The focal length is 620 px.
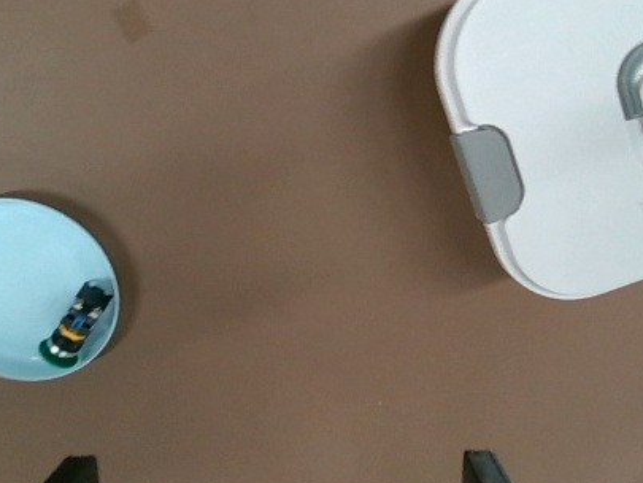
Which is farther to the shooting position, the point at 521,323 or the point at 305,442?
the point at 305,442

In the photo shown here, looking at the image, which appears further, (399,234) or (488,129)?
(399,234)

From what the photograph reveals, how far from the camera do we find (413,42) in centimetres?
52.5

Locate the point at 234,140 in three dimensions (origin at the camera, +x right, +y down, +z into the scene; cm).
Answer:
(-7.8, -9.1, 55.0)

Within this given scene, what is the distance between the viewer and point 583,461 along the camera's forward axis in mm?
673

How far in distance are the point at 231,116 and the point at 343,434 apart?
35.0cm

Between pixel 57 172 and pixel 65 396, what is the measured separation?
23.7 centimetres

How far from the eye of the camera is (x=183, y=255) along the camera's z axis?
58.6 cm

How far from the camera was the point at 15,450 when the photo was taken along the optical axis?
655mm

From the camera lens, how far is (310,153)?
55.6 centimetres

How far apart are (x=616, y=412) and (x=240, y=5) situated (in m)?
0.556

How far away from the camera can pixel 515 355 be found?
2.060 feet

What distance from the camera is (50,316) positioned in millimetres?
600

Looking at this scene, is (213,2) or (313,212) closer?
(213,2)

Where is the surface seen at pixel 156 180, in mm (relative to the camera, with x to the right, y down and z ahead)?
(-151, -56, 561)

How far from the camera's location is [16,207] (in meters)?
0.562

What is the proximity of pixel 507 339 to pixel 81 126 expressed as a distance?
17.90 inches

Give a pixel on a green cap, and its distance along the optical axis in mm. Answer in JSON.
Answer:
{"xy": [75, 324], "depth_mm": 563}
